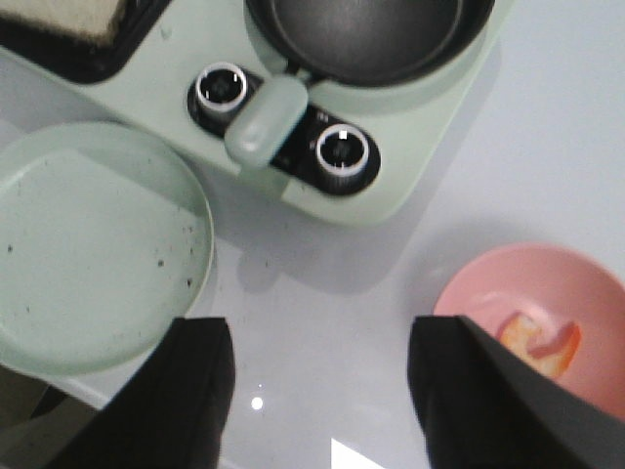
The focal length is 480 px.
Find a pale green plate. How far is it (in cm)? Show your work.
Pixel: (107, 224)
Endpoints: (106, 123), (106, 366)
Apparent size = 366 − 123 = 243 px
Physical size ≈ 17.2 cm
Depth = focal length × physical size / apparent size = 480 × 17.2 / 243 = 34.0 cm
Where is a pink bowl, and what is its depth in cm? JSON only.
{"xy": [550, 283], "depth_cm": 32.1}
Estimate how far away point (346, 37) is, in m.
0.322
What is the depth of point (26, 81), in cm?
37.8
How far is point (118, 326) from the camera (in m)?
0.338
